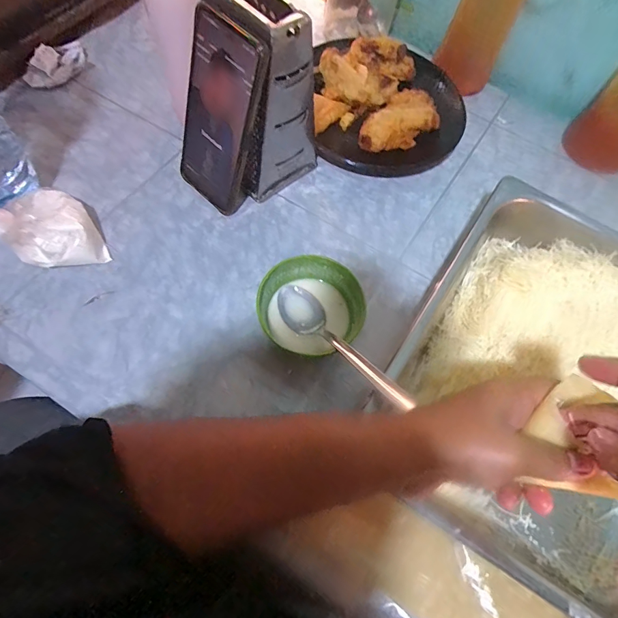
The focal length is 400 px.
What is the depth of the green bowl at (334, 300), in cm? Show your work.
Edge pixels: (256, 306), (366, 306)
Real size across the view ≈ 10.1 cm
Size in pixels = 366 − 256 = 110 px
Distance = focal length × real size / size in pixels = 400 × 10.1 / 110 = 36.7 cm
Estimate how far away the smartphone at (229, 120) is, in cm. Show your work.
Edge pixels: (233, 21), (215, 208)
Real size across the view ≈ 17.6 cm
Size in pixels = √((233 − 215)² + (208 − 21)²) = 188 px
Distance = focal length × real size / size in pixels = 400 × 17.6 / 188 = 37.4 cm
